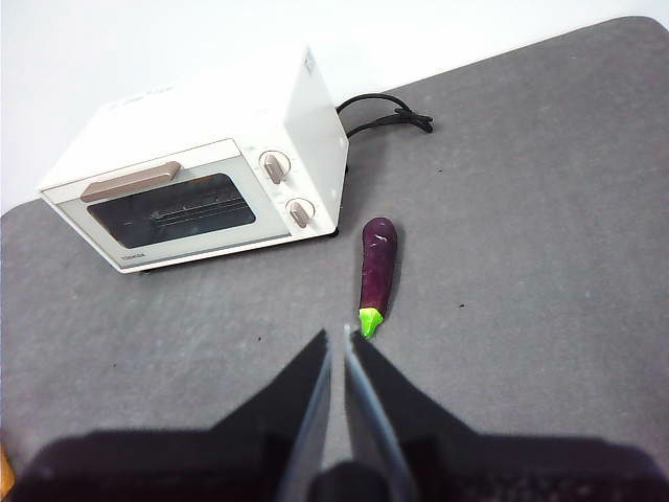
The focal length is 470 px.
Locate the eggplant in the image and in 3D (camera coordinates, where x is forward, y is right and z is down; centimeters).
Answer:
(376, 263), at (55.1, 4.0, 1.6)

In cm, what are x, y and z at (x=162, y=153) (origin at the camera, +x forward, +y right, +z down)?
(55.5, -21.2, -11.3)

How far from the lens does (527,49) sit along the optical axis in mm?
822

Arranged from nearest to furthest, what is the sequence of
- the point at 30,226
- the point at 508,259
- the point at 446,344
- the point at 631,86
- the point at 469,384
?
the point at 469,384 < the point at 446,344 < the point at 508,259 < the point at 631,86 < the point at 30,226

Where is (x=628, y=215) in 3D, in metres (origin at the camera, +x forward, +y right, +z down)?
(0.520, 0.314, -0.037)

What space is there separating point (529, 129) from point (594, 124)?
0.268 feet

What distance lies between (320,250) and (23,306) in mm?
539

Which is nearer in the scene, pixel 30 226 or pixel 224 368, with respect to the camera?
pixel 224 368

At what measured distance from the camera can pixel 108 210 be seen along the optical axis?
0.638m

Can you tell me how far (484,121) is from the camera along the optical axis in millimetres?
725

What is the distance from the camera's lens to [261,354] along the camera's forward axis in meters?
0.562

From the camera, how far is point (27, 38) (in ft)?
2.745

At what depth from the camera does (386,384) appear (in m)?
0.097

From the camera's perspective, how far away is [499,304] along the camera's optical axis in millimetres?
500

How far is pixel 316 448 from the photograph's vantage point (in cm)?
10.0

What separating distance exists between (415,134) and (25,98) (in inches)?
29.88

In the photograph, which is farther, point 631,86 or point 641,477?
point 631,86

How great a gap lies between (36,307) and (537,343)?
0.771 m
